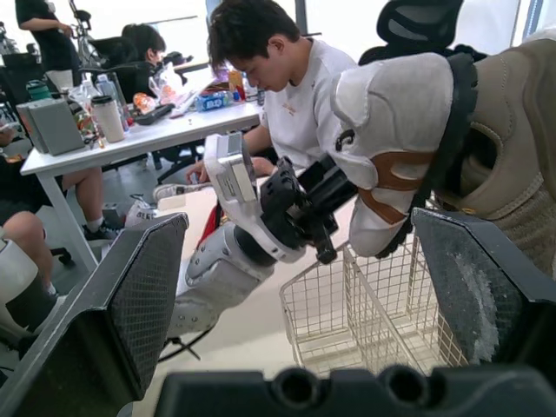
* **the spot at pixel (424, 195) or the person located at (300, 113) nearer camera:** the spot at pixel (424, 195)
